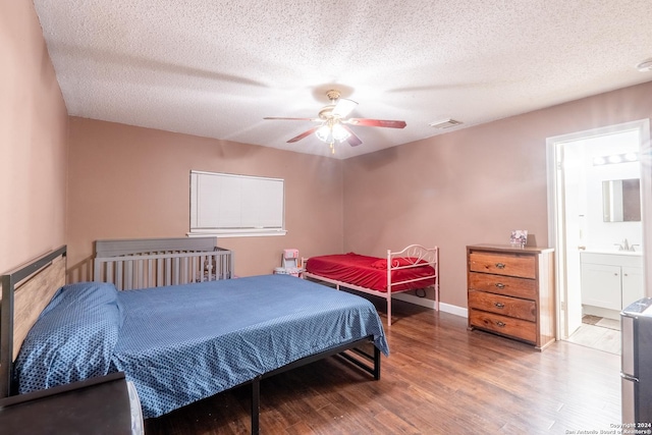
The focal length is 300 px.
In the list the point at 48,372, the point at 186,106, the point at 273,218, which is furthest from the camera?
the point at 273,218

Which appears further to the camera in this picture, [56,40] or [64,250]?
[64,250]

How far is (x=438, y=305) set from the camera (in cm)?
402

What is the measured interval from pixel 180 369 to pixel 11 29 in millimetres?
1723

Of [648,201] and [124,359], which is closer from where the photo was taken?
[124,359]

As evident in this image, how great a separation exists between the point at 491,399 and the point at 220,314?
75.8 inches

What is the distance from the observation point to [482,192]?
362 centimetres

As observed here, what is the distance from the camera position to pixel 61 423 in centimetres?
83

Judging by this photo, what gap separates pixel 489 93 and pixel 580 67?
2.08ft

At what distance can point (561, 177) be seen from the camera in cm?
307

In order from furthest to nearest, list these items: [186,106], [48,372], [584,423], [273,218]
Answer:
[273,218], [186,106], [584,423], [48,372]

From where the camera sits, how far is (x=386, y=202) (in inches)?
188

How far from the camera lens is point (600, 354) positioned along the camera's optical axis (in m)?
2.68

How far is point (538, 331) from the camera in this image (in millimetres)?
2773

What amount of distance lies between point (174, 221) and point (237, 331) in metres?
2.69

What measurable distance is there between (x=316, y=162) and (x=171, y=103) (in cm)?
266

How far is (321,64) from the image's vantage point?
7.24 feet

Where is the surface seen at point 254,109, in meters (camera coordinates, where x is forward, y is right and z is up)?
(3.11, -0.74, 1.12)

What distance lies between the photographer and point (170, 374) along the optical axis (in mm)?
1505

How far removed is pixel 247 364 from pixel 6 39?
6.12 feet

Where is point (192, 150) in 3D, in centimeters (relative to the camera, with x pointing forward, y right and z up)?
(404, -180, 91)

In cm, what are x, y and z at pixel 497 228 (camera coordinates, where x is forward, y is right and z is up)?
(348, 199, -13)

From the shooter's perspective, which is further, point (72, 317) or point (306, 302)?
point (306, 302)
